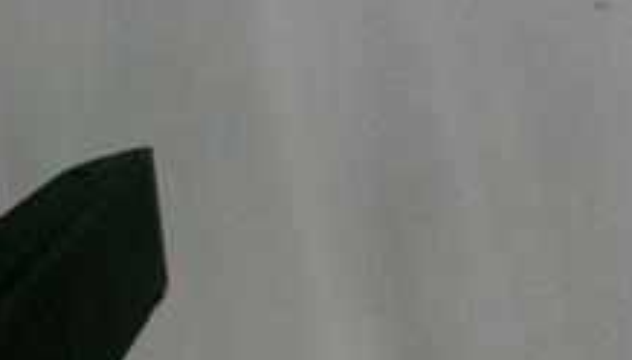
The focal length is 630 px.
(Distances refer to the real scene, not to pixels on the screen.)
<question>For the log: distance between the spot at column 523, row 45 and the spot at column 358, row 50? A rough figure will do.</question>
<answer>About 6 cm.</answer>
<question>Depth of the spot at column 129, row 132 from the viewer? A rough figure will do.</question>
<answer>About 23 cm.</answer>
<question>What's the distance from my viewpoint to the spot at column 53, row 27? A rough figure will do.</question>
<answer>About 24 cm.</answer>
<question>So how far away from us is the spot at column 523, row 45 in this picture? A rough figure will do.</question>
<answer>About 22 cm.</answer>
